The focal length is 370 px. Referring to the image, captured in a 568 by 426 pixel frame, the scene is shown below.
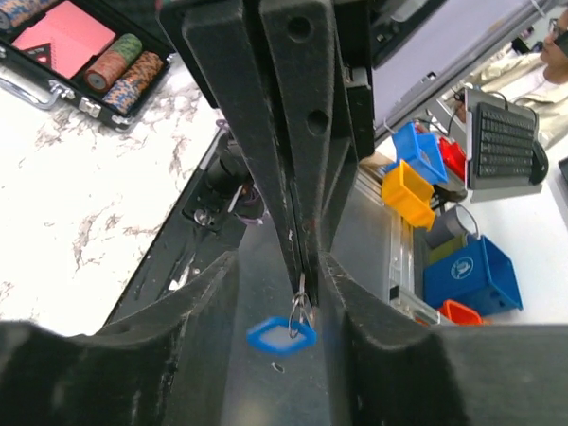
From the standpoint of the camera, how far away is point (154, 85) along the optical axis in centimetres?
67.8

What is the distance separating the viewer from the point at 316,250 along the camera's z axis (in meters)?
0.151

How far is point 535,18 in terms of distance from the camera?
2.034 ft

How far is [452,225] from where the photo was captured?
2669mm

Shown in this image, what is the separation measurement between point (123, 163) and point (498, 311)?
2256mm

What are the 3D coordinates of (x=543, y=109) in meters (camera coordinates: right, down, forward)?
(0.966, -0.385, 1.337)

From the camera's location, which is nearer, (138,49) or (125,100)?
(125,100)

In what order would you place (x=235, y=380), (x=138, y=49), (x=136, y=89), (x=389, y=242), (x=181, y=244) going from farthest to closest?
(x=389, y=242), (x=138, y=49), (x=136, y=89), (x=181, y=244), (x=235, y=380)

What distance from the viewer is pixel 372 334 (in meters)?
0.070

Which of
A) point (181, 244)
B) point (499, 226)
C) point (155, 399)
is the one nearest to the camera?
point (155, 399)

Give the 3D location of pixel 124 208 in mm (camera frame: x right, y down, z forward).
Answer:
(-238, -6, 558)

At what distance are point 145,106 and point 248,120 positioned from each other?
1.992 feet

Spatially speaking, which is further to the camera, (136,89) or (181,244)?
(136,89)

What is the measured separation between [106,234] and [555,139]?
152.2 centimetres

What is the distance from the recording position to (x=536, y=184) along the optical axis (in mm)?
844

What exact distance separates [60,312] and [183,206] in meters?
0.240

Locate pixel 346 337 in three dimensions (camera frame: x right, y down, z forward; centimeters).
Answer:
(1.2, 2.4, 7.2)

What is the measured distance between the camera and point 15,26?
55.5cm

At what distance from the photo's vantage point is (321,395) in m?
0.607

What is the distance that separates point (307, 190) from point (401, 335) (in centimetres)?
8.4

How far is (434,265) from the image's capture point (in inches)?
96.97

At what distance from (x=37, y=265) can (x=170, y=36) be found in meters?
0.431

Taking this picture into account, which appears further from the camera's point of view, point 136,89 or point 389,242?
point 389,242
